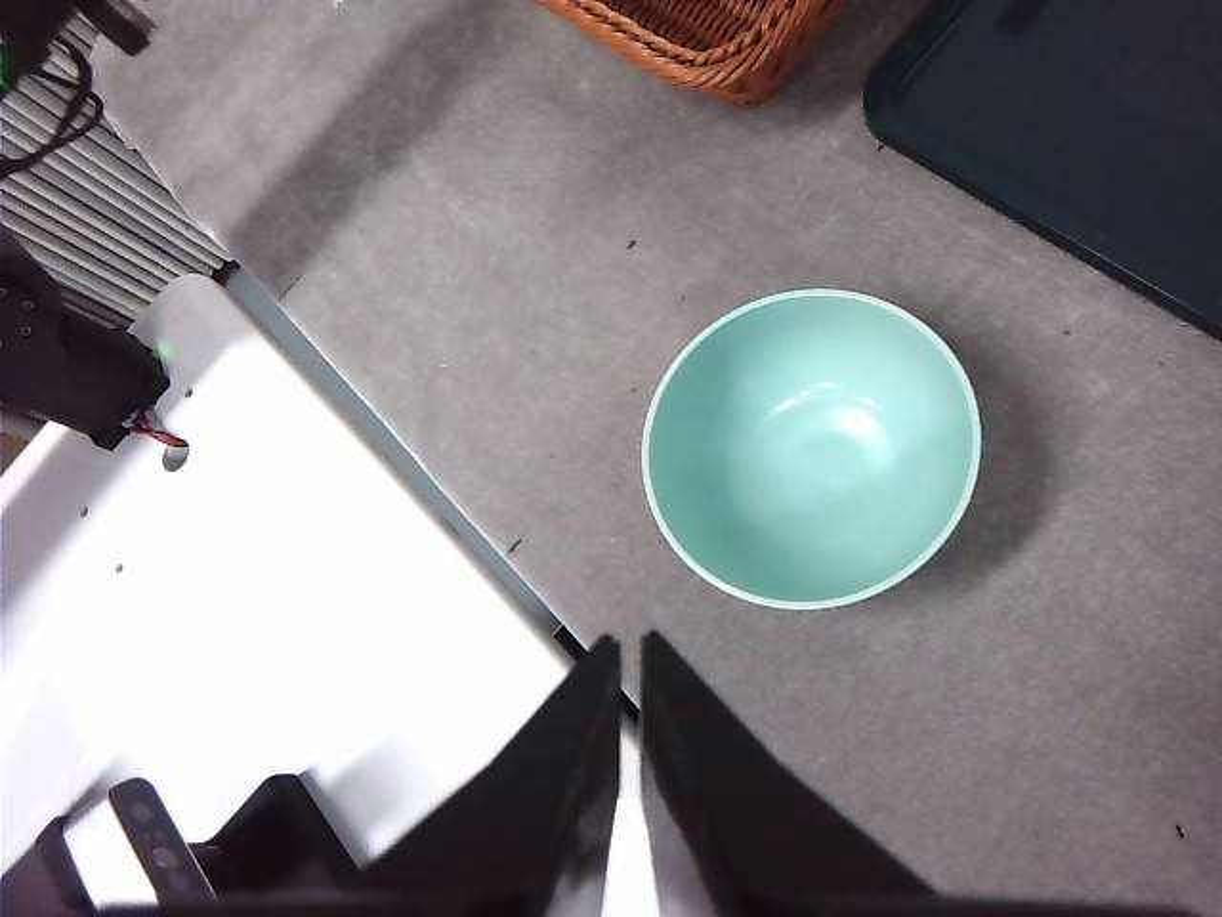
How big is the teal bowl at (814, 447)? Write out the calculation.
Actual span: about 12.3 cm
Opposite edges: (642, 449), (982, 449)
Apparent span = 982 - 642 = 340 px
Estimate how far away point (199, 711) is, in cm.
43.6
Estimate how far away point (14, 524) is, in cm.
52.5
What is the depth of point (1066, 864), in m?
0.29
